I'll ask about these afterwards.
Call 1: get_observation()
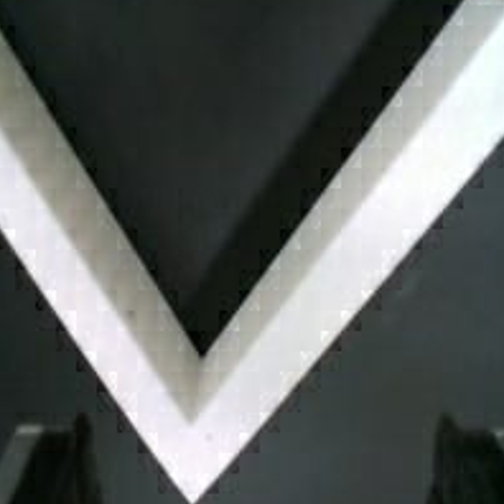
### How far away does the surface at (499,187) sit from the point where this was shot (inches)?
6.9 inches from the camera.

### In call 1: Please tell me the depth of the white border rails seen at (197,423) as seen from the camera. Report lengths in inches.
The depth is 7.0 inches.

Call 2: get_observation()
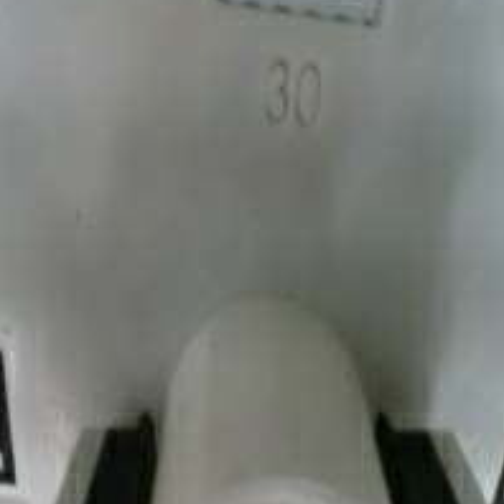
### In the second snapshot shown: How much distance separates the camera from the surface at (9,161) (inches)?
3.1 inches or so.

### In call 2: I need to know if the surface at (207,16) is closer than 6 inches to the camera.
yes

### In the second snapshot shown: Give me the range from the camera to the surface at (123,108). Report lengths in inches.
Maybe 3.0 inches.

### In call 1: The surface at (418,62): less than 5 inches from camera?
no

